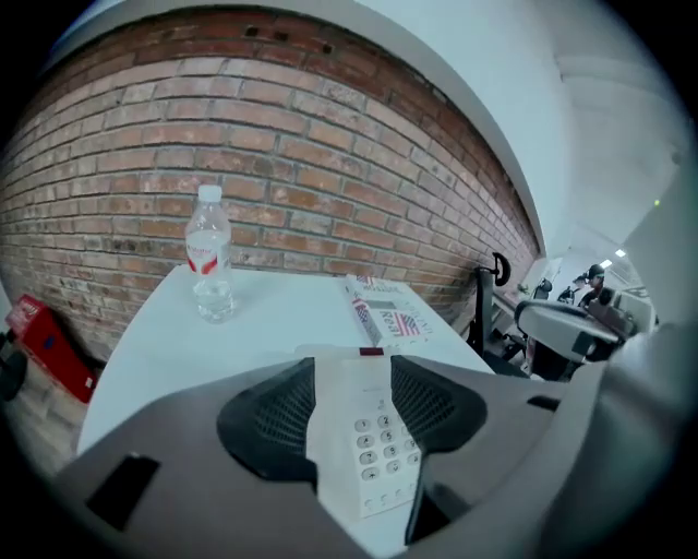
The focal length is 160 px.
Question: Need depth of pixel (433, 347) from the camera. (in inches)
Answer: 15.2

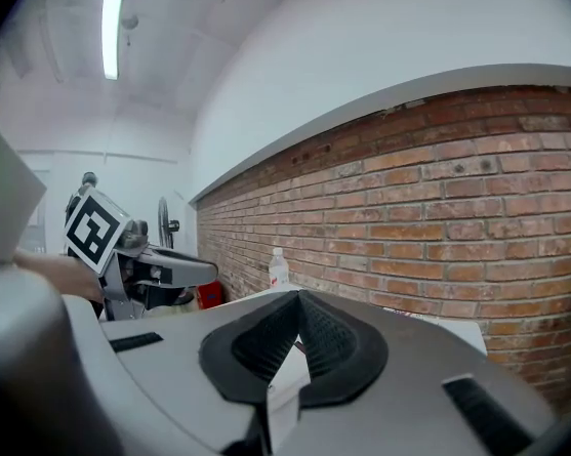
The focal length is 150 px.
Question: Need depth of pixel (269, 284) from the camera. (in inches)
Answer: 36.9

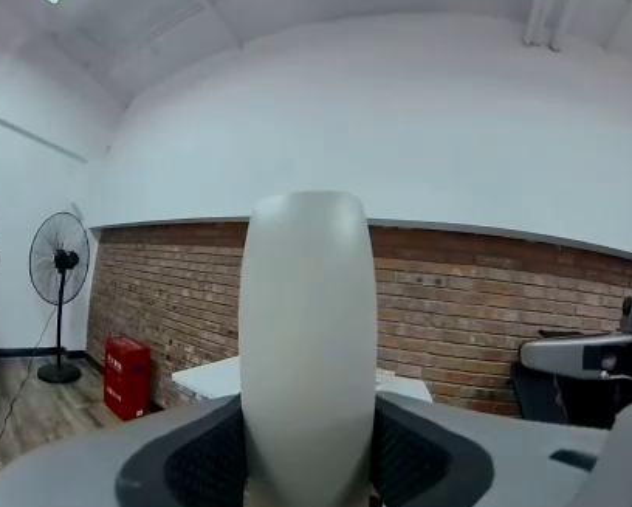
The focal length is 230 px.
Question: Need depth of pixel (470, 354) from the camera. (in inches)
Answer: 34.7

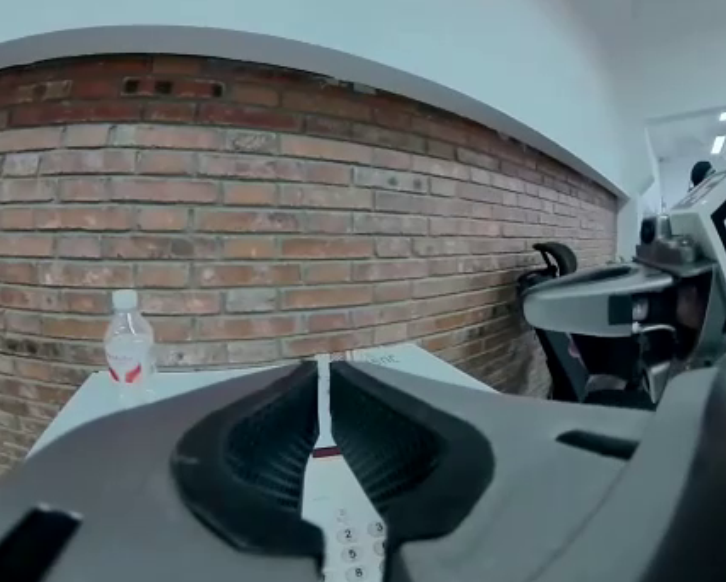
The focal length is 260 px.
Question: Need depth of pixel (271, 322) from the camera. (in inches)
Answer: 22.2

